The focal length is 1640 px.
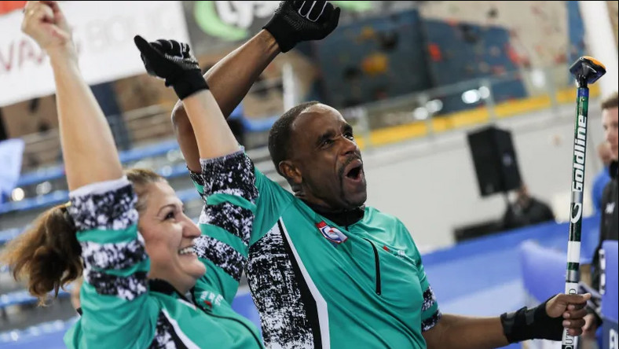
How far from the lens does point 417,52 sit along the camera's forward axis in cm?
3170

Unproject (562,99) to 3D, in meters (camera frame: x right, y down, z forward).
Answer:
(3.79, -1.13, 24.58)

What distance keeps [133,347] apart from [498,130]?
46.8ft

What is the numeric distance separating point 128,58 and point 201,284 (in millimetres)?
6013

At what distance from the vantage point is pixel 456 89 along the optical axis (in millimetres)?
25234

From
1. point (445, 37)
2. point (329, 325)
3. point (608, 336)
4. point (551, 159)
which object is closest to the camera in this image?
point (329, 325)

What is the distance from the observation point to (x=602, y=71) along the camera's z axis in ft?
16.3

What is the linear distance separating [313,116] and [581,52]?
566 centimetres

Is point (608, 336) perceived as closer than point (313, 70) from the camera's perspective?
Yes

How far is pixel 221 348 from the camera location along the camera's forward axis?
329 centimetres

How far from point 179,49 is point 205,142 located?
0.25 meters

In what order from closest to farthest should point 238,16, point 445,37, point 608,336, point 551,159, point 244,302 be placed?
1. point 608,336
2. point 238,16
3. point 244,302
4. point 551,159
5. point 445,37

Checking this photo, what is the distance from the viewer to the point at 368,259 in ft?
15.1

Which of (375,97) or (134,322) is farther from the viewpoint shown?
(375,97)

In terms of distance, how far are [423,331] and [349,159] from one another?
2.34 ft

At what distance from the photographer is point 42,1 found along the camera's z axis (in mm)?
3031

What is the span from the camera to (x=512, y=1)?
29.8 feet

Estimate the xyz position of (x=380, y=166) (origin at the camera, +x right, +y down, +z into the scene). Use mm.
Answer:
(1072, -124, 24672)

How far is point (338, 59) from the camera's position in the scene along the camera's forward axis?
3158 cm

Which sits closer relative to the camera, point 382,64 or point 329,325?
point 329,325

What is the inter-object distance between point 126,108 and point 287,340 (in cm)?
2478

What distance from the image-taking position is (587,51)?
915cm

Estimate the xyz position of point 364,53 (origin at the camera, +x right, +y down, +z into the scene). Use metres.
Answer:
(1.07, -2.32, 31.50)
